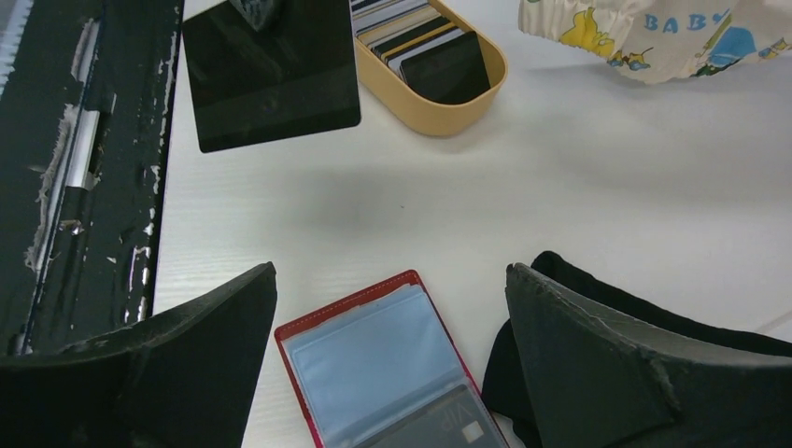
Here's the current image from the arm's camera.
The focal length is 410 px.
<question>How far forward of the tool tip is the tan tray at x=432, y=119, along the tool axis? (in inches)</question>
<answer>approx. 7.4 inches</answer>
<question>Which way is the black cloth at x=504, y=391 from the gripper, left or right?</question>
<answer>right</answer>
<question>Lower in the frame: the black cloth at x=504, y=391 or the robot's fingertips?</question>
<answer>the black cloth at x=504, y=391</answer>
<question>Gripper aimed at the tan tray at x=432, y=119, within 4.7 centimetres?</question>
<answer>no</answer>
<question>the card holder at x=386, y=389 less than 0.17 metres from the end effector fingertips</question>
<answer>yes</answer>
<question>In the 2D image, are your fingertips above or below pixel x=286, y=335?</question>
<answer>above</answer>
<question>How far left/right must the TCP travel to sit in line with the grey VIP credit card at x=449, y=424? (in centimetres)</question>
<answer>3.5 centimetres right</answer>
